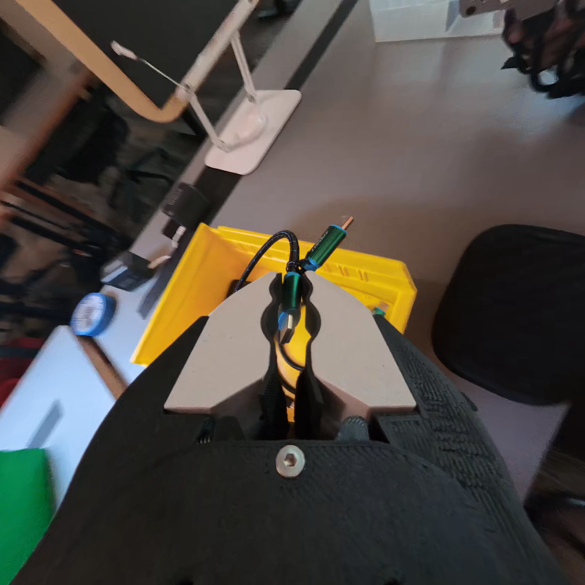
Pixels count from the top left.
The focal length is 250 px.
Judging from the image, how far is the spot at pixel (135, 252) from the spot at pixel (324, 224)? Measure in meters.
0.460 m

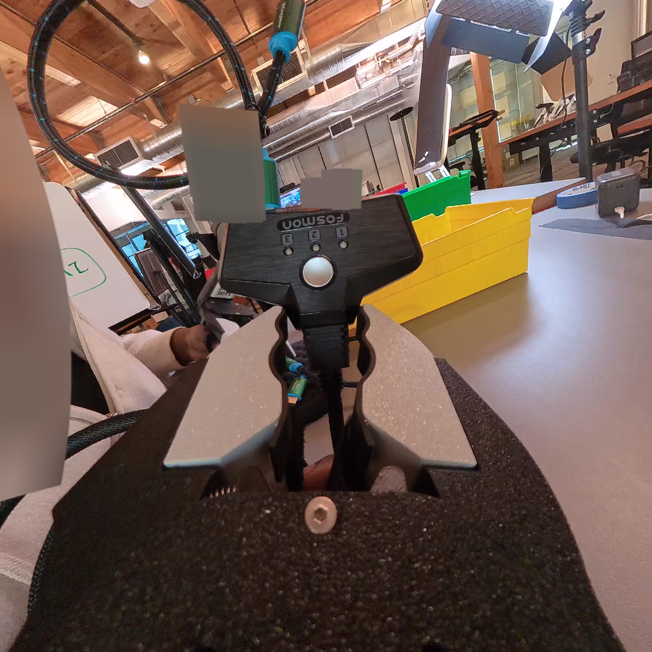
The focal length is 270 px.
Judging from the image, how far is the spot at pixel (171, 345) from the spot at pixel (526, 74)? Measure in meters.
6.803 m

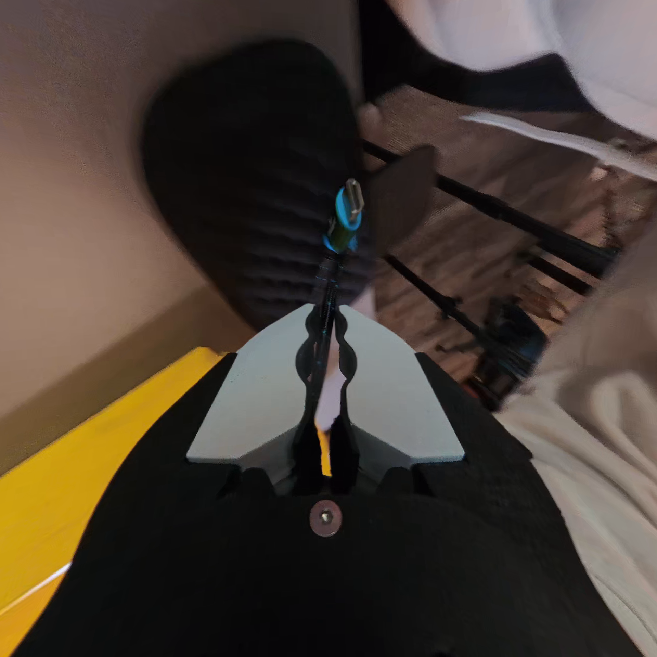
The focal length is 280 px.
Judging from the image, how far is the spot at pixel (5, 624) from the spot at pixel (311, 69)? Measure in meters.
0.459 m

